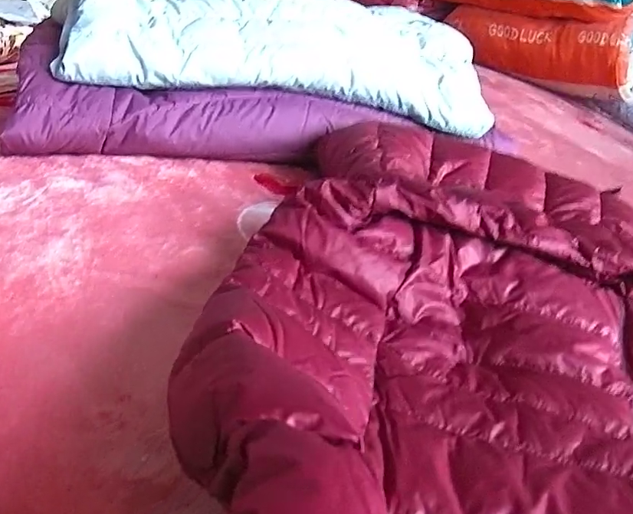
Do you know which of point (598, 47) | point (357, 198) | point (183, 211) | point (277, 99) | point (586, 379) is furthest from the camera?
point (598, 47)

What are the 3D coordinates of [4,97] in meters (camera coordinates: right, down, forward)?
(-0.363, -0.209, 0.590)

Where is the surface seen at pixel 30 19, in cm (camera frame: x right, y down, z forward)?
(-44.9, -40.9, 78.5)

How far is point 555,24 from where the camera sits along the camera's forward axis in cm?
127.4

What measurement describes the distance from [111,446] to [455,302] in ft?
0.658

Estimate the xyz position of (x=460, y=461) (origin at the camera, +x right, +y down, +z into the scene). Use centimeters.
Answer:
(5.7, 7.9, 20.9)

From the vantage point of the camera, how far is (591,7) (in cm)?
114.0

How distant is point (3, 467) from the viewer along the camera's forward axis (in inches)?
7.44

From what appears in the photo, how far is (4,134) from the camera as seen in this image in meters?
0.410

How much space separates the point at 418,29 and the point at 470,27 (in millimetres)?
982

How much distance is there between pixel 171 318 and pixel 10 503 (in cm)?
12.5

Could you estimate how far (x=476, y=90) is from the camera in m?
0.545

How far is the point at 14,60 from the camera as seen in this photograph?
799 millimetres

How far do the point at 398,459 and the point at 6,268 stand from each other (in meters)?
0.239

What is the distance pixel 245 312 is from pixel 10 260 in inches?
7.09

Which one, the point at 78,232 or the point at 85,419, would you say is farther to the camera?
the point at 78,232

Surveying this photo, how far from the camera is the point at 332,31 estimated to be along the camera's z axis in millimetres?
493

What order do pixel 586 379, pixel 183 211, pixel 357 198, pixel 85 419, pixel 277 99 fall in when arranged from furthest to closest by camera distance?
pixel 277 99 > pixel 183 211 > pixel 357 198 > pixel 586 379 > pixel 85 419

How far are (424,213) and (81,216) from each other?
0.217m

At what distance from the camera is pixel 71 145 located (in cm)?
43.5

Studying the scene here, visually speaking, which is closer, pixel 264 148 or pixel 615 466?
pixel 615 466

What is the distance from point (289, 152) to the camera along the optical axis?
49.3cm

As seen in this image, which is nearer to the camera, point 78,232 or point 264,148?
point 78,232
